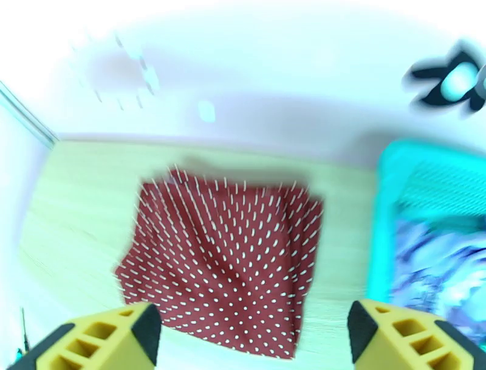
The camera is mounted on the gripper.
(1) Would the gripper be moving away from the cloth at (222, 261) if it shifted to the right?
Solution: Yes
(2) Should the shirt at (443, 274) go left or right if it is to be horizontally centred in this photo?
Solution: Left
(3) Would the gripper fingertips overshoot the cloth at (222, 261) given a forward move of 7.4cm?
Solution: No
